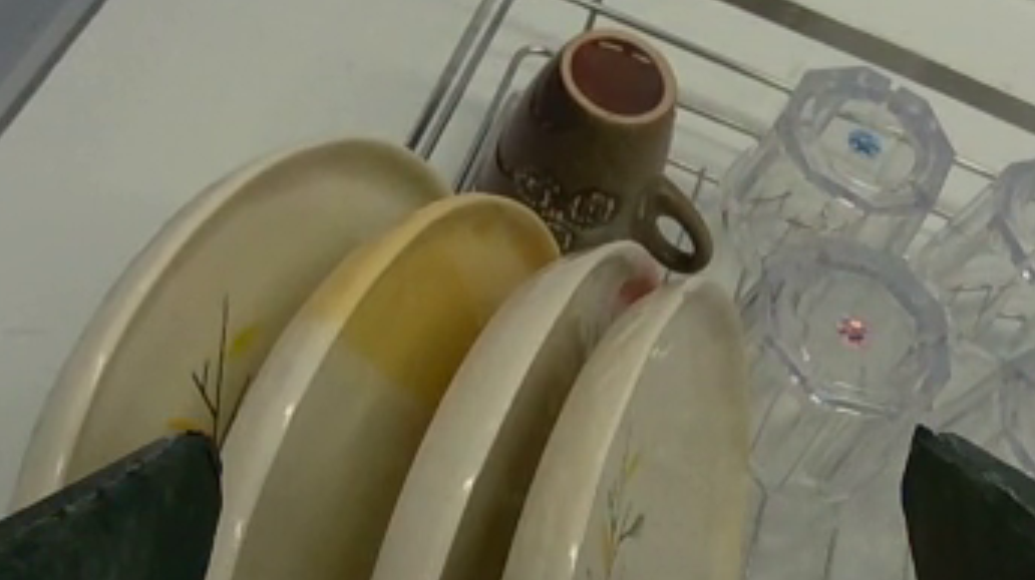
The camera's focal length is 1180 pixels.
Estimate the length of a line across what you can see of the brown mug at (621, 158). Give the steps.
True size ≈ 7.8 cm
Opposite edges: (527, 92), (699, 213)
Apparent size = √((699 - 527)² + (213 - 92)²) = 210 px
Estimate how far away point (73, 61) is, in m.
0.482
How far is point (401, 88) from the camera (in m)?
0.519
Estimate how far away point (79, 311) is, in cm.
42.6
